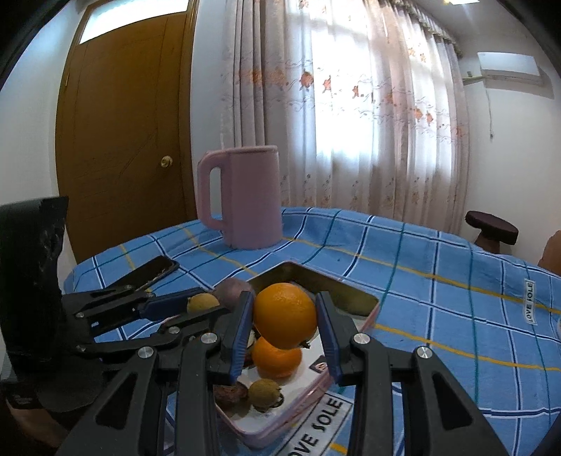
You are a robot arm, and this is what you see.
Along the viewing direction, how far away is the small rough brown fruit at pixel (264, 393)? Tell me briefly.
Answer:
Approximately 140 mm.
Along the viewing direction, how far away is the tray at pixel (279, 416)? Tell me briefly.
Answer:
Approximately 108 mm.
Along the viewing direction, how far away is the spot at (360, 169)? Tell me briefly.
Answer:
Approximately 1219 mm.
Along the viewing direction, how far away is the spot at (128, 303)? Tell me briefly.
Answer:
Approximately 124 mm.
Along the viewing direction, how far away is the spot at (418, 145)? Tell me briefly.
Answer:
Approximately 1311 mm.
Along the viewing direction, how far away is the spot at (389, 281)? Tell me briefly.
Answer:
Approximately 323 mm.
